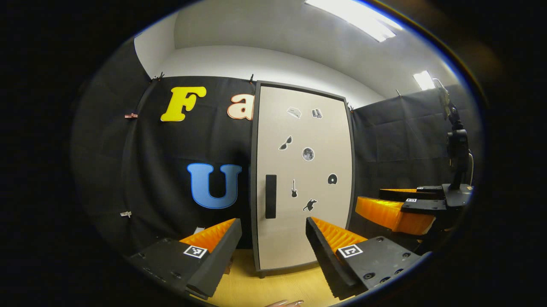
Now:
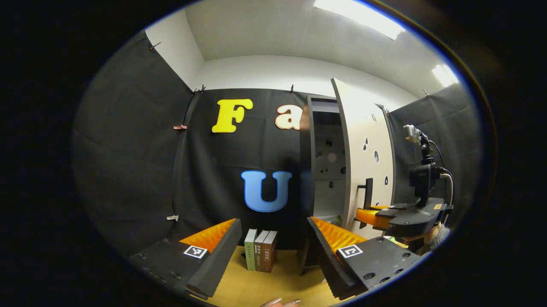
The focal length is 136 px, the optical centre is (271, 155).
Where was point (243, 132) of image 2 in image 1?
[192, 121]
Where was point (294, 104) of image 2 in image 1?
[250, 94]
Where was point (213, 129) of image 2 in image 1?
[162, 118]
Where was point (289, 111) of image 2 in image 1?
[243, 100]
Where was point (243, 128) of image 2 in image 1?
[193, 117]
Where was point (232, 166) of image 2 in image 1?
[178, 157]
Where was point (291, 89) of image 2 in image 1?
[250, 79]
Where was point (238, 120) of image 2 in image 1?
[188, 108]
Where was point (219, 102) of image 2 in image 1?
[172, 89]
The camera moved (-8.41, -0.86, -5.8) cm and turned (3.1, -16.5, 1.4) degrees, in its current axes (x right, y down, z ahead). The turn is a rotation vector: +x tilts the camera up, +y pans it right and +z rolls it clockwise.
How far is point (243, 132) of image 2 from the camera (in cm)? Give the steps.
Same point in image 1: (192, 121)
Lens distortion: too large to triangulate
Depth ≈ 93.6 cm
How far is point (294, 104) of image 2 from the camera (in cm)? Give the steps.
Same point in image 1: (250, 94)
Lens distortion: too large to triangulate
Depth ≈ 103.3 cm
